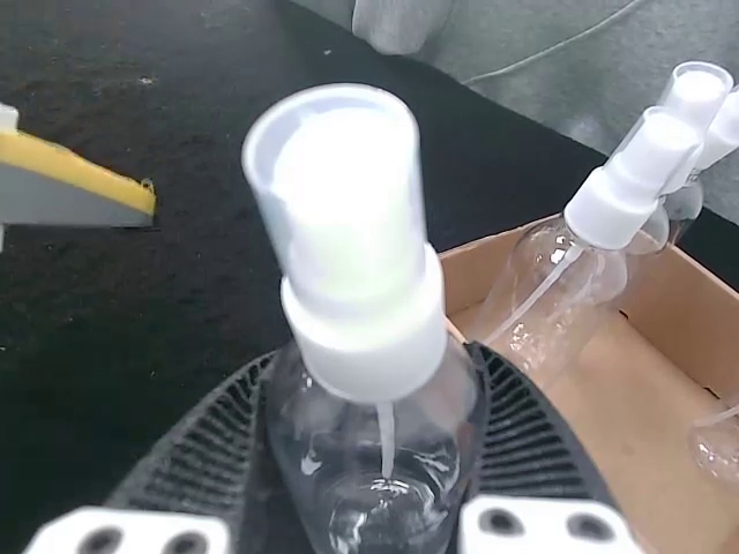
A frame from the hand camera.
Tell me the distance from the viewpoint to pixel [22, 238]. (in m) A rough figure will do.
Maybe 0.26 metres.

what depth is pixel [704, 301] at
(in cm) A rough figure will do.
Approximately 25 centimetres.

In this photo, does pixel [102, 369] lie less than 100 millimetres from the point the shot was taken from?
No

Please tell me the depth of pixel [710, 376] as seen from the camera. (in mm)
Its depth is about 257 millimetres.

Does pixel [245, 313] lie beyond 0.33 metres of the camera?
No

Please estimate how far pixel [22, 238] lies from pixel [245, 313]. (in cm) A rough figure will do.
Around 12 centimetres.

